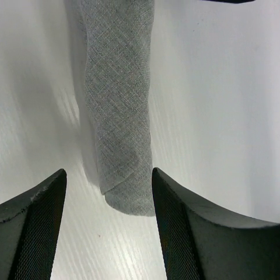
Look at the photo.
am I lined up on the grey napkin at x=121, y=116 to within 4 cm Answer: Yes.
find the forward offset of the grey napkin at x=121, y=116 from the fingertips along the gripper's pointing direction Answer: 3.5 cm.
